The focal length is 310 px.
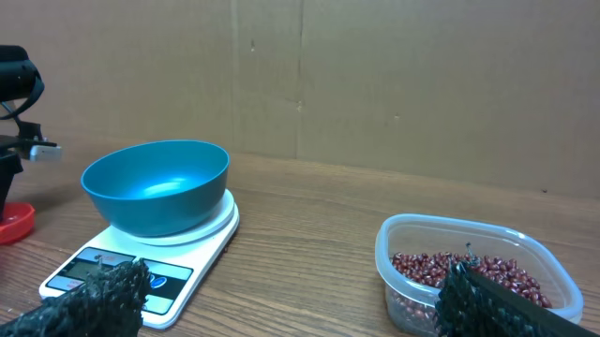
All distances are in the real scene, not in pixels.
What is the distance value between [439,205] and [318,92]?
0.299 meters

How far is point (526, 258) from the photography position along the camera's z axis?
0.297m

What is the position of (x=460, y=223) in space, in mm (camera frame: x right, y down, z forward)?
(174, 60, 323)

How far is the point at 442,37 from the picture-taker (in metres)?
0.500

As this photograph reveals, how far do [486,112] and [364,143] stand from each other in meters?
0.216

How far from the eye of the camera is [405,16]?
50.4cm

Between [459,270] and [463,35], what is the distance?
521 millimetres

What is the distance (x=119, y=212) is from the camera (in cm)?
30.7

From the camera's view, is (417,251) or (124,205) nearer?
(124,205)

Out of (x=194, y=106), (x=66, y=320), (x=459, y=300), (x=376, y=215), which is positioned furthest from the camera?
(x=194, y=106)

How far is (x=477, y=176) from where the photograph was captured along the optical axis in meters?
0.567

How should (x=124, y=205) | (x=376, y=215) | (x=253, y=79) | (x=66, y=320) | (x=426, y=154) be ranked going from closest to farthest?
(x=66, y=320)
(x=124, y=205)
(x=376, y=215)
(x=426, y=154)
(x=253, y=79)

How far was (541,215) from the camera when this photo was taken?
47.2 centimetres

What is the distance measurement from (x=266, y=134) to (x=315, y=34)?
22.4cm

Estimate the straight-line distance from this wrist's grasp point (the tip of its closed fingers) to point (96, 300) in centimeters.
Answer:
5.3

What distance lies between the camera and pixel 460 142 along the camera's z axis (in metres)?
0.553

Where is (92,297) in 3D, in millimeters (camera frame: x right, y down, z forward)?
(-47, 30, 69)

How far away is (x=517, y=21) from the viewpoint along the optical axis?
464 millimetres

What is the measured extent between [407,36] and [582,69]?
0.266m

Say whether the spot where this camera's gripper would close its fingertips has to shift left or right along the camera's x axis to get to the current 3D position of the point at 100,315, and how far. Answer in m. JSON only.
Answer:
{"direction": "left", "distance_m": 0.047}

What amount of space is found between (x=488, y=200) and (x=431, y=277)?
294 millimetres

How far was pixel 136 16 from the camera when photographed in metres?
0.636

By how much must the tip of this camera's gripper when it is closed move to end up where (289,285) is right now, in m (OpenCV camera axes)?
(-0.009, 0.096, 0.239)

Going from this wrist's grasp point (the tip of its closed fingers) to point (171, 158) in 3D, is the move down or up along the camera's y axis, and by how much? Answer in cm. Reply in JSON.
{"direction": "up", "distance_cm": 4.7}

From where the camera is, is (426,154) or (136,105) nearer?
(426,154)

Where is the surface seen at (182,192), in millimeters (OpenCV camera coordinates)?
(-119, 26, 313)

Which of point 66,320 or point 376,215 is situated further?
point 376,215
